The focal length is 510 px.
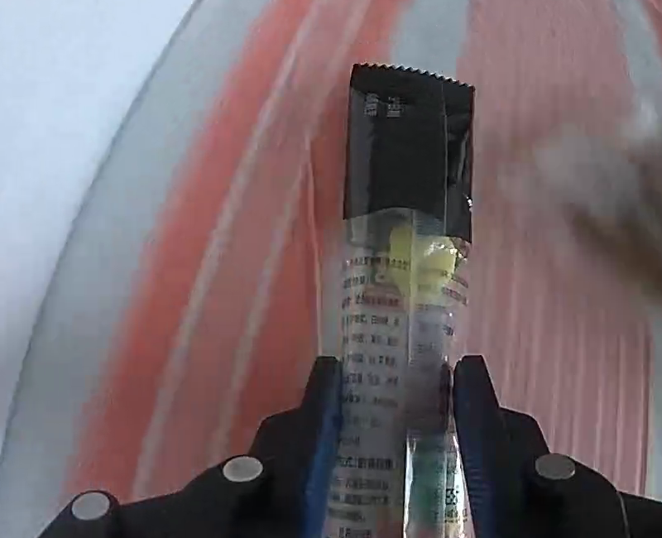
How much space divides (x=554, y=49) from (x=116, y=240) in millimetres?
194

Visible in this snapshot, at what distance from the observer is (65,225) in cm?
13.6

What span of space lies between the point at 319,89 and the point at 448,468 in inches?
4.95

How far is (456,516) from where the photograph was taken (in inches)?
4.19

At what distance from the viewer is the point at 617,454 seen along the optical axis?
0.132 meters

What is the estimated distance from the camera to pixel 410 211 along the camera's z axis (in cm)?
13.0

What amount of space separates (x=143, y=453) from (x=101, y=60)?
11.0 cm

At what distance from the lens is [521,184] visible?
0.538 ft

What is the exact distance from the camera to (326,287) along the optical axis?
0.141 metres

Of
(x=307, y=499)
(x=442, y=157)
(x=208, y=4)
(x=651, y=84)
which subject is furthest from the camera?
(x=651, y=84)

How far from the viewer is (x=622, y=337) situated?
0.147m

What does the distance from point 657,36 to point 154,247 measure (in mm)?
278

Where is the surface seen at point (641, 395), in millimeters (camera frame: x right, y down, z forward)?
(99, 43, 140)

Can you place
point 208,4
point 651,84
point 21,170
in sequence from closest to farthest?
point 21,170, point 208,4, point 651,84

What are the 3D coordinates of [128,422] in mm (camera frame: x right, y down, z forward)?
(-52, 39, 120)

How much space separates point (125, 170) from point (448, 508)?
12.9cm

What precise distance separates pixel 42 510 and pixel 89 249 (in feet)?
0.240

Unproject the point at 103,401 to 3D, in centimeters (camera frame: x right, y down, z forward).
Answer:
(-6.0, 3.4, 12.1)

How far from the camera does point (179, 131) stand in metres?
0.154

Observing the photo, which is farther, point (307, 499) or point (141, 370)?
point (141, 370)

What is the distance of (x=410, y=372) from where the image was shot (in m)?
0.119

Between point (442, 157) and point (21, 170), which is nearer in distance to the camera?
point (21, 170)
